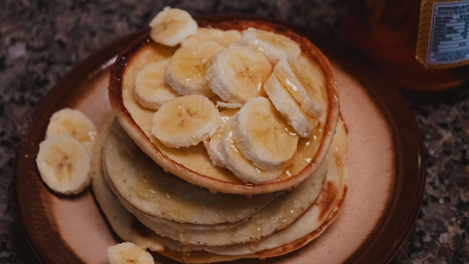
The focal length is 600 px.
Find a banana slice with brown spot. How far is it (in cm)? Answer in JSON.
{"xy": [264, 134], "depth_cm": 28.5}
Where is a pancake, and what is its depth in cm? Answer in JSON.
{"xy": [197, 154], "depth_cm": 29.7}
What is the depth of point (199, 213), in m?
0.306
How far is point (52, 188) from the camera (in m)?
0.336
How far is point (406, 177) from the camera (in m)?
0.326
